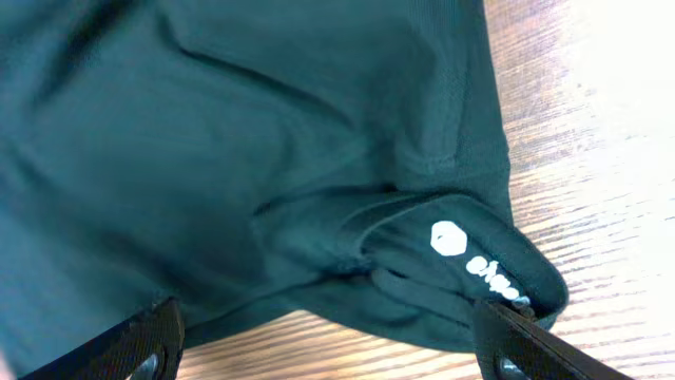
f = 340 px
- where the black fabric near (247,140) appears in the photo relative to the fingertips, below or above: above
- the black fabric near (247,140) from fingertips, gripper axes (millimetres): left 55 / up 9 / forward 135
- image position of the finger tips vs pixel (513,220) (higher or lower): lower
